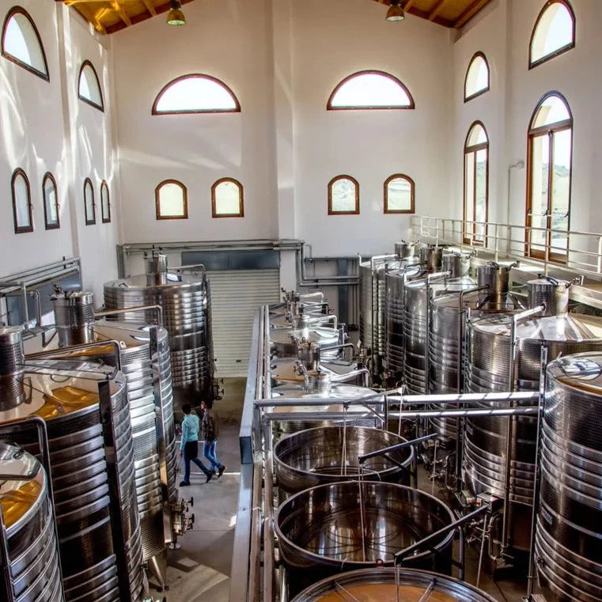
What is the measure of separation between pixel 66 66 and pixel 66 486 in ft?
33.3

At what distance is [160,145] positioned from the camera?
16.1 meters

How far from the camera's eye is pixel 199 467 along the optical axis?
9445 millimetres

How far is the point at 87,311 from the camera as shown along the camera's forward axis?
6.70 m

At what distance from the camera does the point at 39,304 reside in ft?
32.7

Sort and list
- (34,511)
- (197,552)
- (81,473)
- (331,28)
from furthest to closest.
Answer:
1. (331,28)
2. (197,552)
3. (81,473)
4. (34,511)

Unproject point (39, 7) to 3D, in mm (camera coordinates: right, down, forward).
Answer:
(-4455, -4993, 11086)

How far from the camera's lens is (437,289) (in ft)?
29.7

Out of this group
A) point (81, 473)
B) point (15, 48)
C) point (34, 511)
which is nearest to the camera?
point (34, 511)

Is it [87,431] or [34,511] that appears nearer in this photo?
[34,511]

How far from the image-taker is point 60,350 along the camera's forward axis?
620cm

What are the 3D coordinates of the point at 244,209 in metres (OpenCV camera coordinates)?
(-1.41, -2.31, 16.39)

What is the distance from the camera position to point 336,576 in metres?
2.88

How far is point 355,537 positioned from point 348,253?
523 inches

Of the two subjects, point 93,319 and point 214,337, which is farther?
point 214,337

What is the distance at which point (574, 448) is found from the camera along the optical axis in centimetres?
417

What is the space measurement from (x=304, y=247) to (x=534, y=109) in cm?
676

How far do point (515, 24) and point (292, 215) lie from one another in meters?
6.55

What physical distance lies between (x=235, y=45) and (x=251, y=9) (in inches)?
35.9

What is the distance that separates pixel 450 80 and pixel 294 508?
14.7 meters

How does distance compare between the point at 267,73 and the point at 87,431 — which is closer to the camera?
the point at 87,431

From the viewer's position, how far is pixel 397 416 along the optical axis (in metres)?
4.52

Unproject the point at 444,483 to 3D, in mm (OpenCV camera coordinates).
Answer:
(1748, 2218, 7910)
